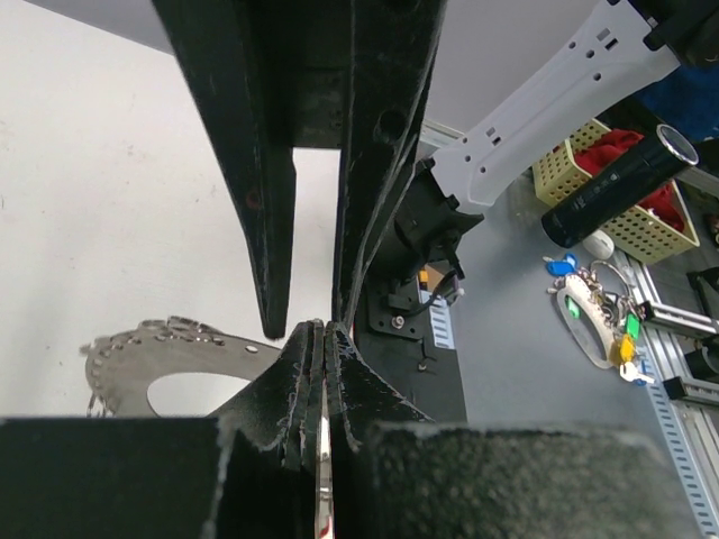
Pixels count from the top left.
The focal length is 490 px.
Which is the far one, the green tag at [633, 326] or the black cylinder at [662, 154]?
The green tag
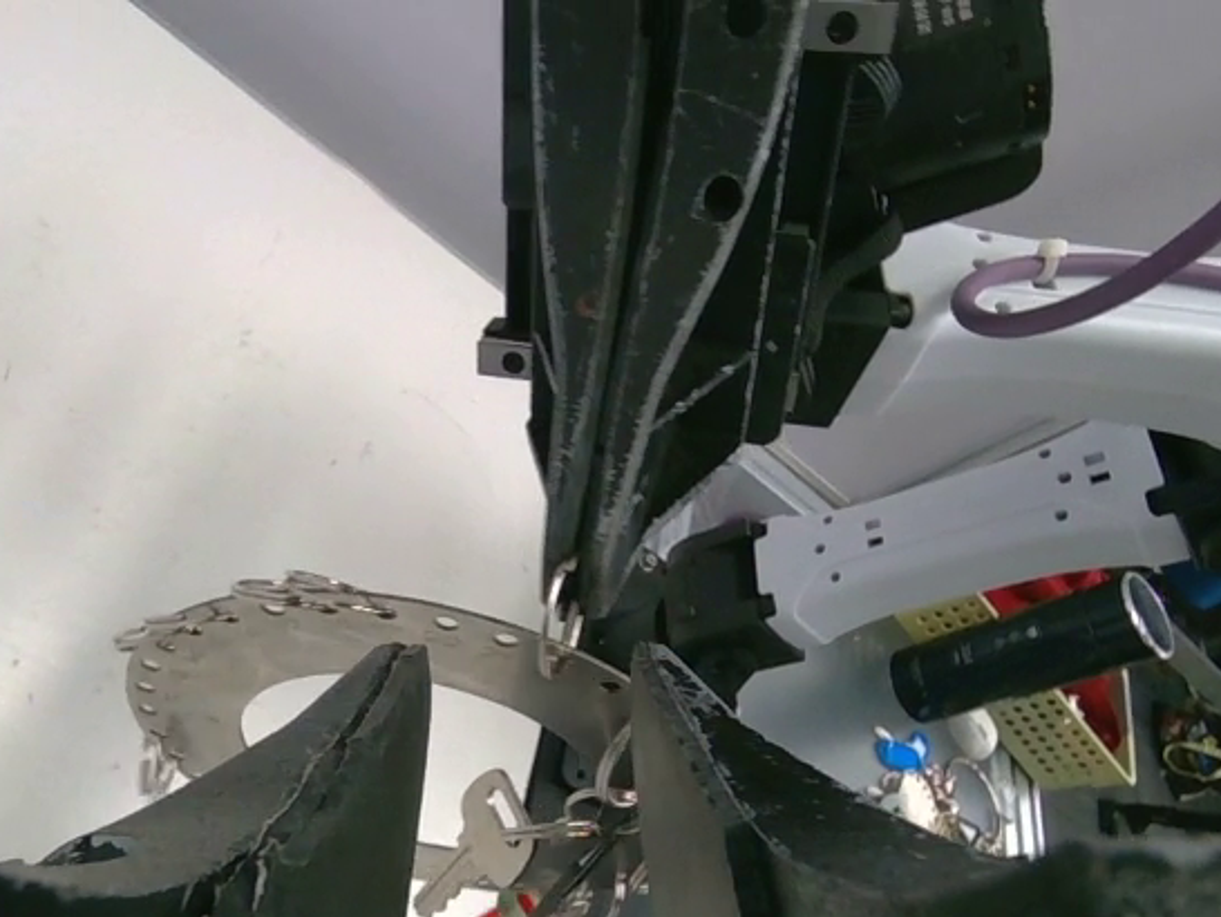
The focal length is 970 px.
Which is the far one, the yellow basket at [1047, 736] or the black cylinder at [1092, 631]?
The yellow basket
